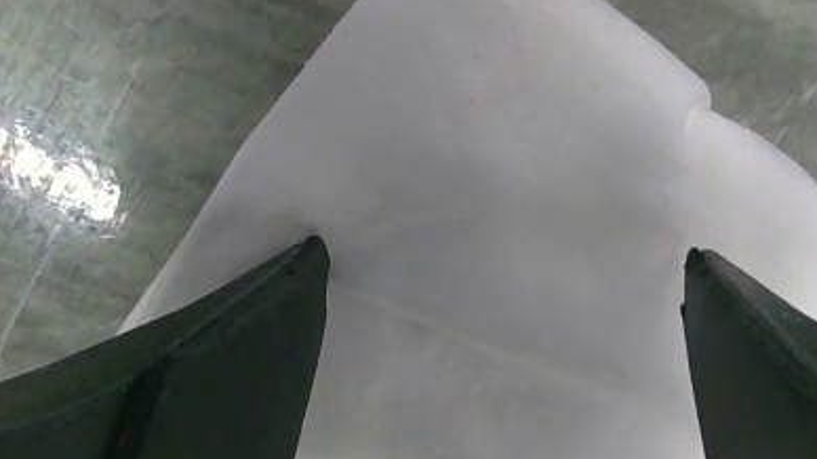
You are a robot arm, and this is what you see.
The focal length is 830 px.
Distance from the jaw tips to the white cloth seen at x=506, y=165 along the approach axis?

1.9 cm.

